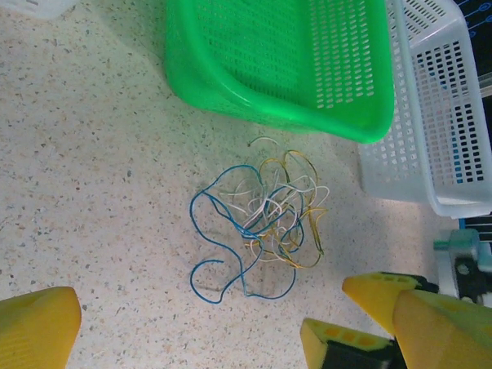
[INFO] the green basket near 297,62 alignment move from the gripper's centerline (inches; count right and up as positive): [3.0, 1.3]
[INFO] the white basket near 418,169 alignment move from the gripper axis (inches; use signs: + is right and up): [8.4, -2.9]
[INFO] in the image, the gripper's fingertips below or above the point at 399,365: above
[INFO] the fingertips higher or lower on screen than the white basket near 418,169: lower
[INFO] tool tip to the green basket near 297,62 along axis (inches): 14.5
